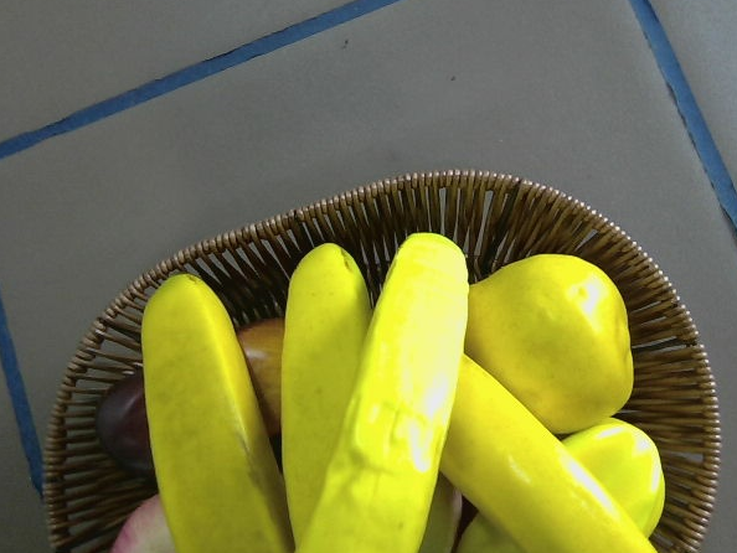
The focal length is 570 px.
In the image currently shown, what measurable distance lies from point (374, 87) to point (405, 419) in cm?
21.3

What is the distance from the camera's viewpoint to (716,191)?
0.980 ft

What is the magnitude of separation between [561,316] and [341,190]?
0.14 metres

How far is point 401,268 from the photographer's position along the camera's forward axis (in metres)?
0.22

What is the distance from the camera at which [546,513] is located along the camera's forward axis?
19.4 cm

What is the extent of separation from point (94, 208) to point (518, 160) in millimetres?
243

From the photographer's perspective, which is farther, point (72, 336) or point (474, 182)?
point (72, 336)

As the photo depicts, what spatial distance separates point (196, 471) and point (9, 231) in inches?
8.79

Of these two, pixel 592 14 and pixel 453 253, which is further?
pixel 592 14

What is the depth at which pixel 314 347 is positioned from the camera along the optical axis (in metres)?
0.23

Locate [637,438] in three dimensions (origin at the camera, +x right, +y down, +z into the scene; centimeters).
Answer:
(11.3, 6.8, 24.1)

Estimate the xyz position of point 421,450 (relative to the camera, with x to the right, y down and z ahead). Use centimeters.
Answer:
(1.6, 5.1, 16.9)

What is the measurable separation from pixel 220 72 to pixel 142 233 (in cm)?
10.4

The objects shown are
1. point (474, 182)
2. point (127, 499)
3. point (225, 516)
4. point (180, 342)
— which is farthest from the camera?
point (127, 499)

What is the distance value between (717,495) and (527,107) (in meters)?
0.22

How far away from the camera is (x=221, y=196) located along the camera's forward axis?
32.7cm

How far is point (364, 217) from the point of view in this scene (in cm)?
28.1

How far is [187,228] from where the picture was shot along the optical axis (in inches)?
12.91

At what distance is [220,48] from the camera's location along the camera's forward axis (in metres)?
0.33

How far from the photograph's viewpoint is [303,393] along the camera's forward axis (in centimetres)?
21.9

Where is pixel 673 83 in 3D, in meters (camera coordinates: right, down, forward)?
(0.164, -0.104, 0.305)

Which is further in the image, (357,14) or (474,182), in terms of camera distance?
(357,14)

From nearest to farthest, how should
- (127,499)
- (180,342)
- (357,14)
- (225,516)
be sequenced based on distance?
(225,516) → (180,342) → (127,499) → (357,14)
